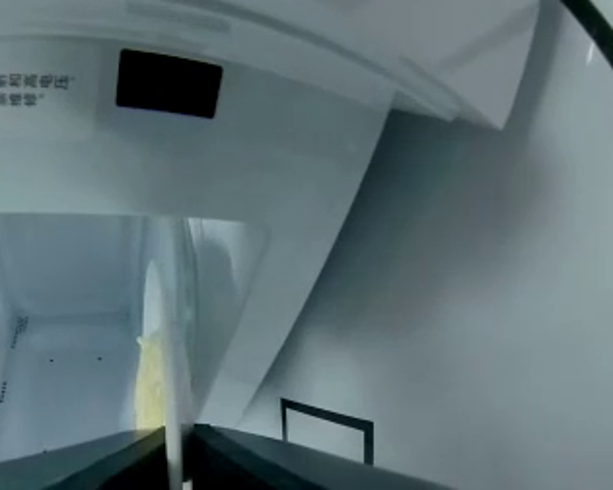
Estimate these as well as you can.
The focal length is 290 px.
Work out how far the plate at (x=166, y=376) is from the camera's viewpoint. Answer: around 3.5 in
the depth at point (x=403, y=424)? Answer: around 3.9 in
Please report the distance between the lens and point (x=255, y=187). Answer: around 3.2 in
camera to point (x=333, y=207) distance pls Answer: around 3.9 in
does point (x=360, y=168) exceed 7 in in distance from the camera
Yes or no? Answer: no
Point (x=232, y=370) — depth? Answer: around 5.0 in
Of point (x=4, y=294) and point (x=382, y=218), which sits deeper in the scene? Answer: point (x=4, y=294)
